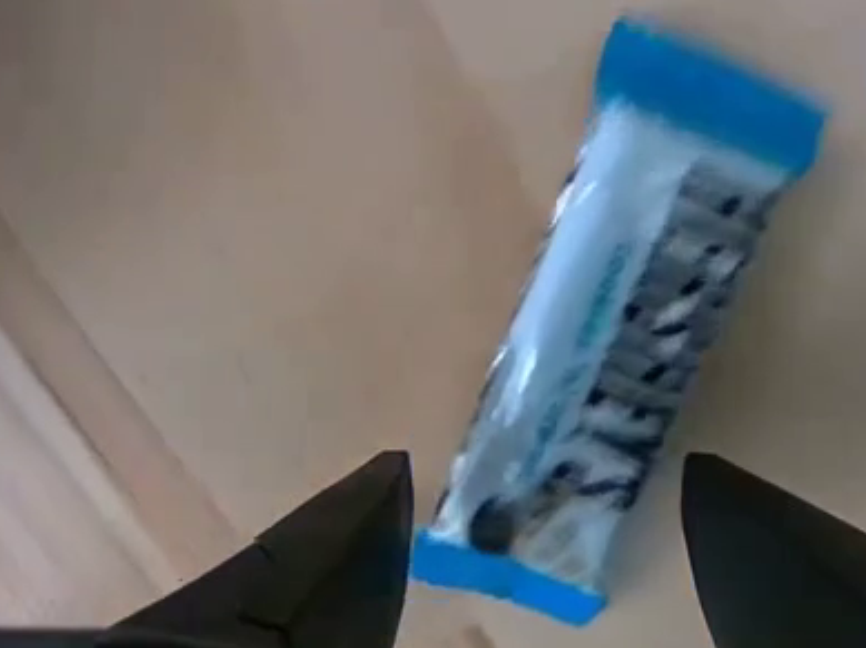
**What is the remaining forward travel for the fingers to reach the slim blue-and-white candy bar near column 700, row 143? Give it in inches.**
0.3 in

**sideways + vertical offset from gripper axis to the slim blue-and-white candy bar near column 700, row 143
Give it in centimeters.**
Right: 1.9 cm / up: 5.0 cm

